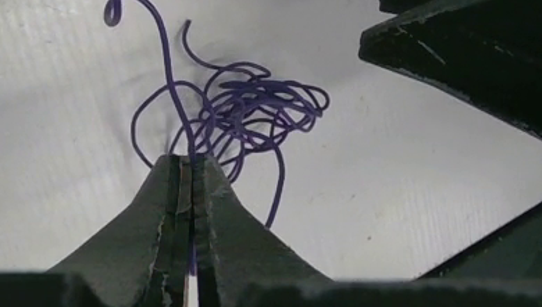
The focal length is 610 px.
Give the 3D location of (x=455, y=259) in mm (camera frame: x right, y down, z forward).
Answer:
(115, 66, 408)

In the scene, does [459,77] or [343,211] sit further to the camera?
[343,211]

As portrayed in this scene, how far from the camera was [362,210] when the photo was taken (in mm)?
352

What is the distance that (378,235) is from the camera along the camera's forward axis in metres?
0.363

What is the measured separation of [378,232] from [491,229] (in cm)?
9.7

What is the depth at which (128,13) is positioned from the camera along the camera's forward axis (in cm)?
25.5

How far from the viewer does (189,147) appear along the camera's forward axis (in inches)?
11.23

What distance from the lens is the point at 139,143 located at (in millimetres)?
272

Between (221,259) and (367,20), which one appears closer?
(221,259)

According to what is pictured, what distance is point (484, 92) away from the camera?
0.725ft

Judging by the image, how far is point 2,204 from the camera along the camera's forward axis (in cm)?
24.6

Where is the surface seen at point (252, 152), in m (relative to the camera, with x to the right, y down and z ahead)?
(-0.011, -0.001, 0.302)

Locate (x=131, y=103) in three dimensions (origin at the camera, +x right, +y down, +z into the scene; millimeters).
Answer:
(-63, -22, 266)

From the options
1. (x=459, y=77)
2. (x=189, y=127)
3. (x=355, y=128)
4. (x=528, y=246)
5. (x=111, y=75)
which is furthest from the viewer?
(x=528, y=246)

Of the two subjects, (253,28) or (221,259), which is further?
(253,28)

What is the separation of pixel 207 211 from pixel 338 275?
260mm

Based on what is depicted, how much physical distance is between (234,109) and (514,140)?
0.210 meters

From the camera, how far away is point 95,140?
0.261 m

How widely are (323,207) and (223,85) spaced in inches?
3.67

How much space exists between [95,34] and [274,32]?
3.54 inches

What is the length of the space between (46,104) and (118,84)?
3.3 centimetres

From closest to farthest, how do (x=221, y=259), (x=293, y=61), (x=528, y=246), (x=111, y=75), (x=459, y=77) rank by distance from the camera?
(x=221, y=259) < (x=459, y=77) < (x=111, y=75) < (x=293, y=61) < (x=528, y=246)

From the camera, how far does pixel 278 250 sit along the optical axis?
0.089m
